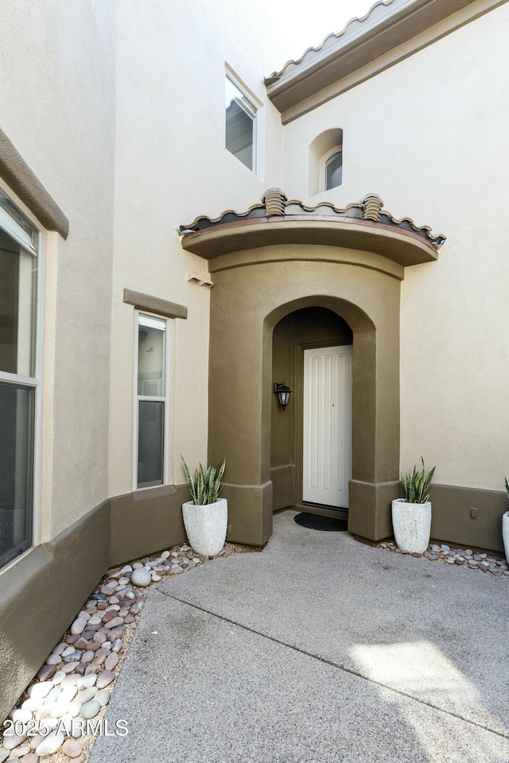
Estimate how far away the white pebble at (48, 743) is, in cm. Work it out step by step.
Opposite edges: (62, 731), (40, 756)
Actual size ≈ 16.2 cm
Size in the image = √((62 - 40)² + (756 - 731)²) = 33 px
Focal length ≈ 420 px
Distance = focal length · actual size / size in the image = 420 · 16.2 / 33 = 206.2 cm
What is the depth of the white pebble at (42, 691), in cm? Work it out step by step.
Opposite edges: (28, 693), (53, 686)
Actual size ≈ 14.7 cm
Size in the image = √((53 - 28)² + (693 - 686)²) = 26 px
Distance = focal length · actual size / size in the image = 420 · 14.7 / 26 = 237.5 cm
